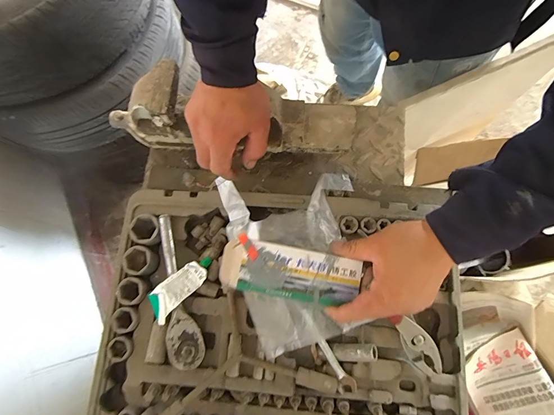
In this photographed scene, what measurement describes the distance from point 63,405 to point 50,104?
2.223ft

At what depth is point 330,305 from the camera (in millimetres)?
376

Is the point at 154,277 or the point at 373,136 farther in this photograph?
the point at 373,136

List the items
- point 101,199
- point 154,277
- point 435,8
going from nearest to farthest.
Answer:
point 435,8
point 154,277
point 101,199

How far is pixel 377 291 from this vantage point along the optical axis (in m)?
0.339

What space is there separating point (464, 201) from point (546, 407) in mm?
765

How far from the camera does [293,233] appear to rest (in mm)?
435

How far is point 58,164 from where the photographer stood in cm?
119.9

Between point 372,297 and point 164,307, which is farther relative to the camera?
point 164,307

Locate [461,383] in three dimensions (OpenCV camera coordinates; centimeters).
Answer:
(22.5, 21.5, 39.6)

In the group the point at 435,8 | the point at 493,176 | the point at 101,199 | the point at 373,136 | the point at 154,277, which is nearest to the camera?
the point at 493,176

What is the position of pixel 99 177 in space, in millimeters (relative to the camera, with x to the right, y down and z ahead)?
(-697, -118, 1273)

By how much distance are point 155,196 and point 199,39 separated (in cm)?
23.8

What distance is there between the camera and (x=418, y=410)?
0.405 m

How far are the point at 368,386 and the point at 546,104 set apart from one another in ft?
1.224

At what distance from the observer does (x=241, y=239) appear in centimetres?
38.7

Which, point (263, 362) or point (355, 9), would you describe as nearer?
point (263, 362)

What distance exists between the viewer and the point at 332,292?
1.255ft

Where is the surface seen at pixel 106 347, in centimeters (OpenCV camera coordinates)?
(-22.2, 18.3, 42.3)

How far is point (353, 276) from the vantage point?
15.18 inches

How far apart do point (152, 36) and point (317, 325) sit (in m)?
0.757

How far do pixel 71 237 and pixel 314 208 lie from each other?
3.202 ft

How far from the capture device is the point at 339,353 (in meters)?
0.413
